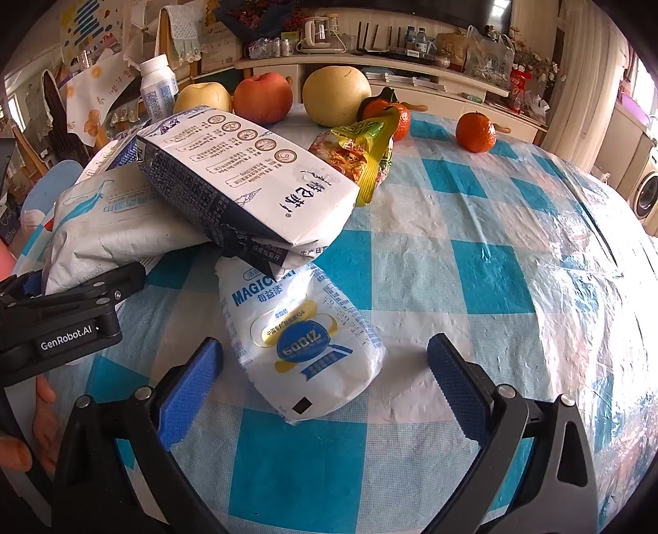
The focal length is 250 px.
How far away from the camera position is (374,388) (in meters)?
0.103

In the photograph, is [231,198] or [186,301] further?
[186,301]

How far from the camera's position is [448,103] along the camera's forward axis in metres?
0.979

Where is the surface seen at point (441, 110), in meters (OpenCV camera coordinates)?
(0.602, -0.817, 1.019)

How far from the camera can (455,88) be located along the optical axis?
94.3 cm

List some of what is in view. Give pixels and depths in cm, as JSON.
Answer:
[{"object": "checked tablecloth", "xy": [473, 255], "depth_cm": 14.8}, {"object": "apple", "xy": [263, 97], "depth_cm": 24.1}, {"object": "dark-sided milk carton", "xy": [251, 185], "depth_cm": 9.8}]

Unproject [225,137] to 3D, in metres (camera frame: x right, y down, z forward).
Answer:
(-0.053, -0.070, 0.114)

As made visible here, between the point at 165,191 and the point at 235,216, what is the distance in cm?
5.1

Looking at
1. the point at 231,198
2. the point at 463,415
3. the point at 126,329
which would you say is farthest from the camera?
the point at 126,329

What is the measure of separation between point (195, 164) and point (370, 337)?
0.109 meters

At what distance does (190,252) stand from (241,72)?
139.8 centimetres

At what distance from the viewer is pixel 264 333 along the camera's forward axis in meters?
0.104

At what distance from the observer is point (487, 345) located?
112mm

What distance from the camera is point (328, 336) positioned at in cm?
10.1

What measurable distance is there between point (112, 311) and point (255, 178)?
8.7cm

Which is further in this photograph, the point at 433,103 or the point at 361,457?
the point at 433,103

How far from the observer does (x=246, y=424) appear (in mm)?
93

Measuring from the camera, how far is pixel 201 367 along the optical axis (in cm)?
8.7
